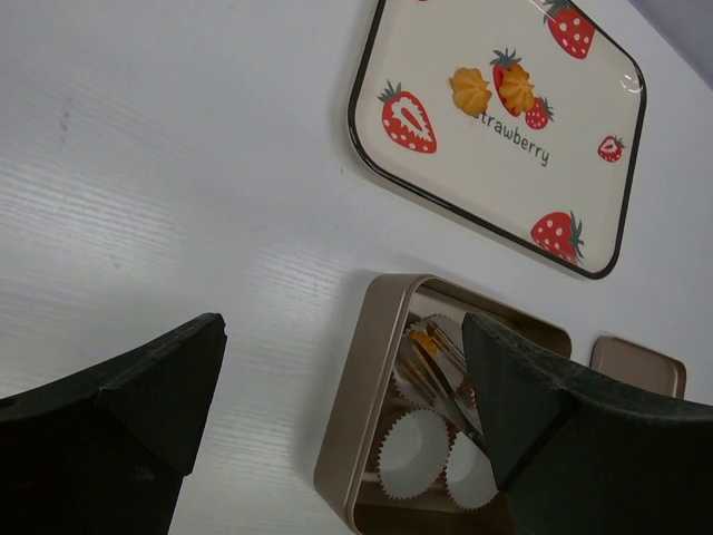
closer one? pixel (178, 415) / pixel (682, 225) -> pixel (178, 415)
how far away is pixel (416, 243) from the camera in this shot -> approx. 37.1 cm
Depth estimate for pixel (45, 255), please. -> approx. 24.8 cm
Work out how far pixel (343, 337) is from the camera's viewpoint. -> approx. 33.8 cm
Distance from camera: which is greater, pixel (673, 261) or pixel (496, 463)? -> pixel (673, 261)
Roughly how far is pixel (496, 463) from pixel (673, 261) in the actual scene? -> approx. 58.3 cm
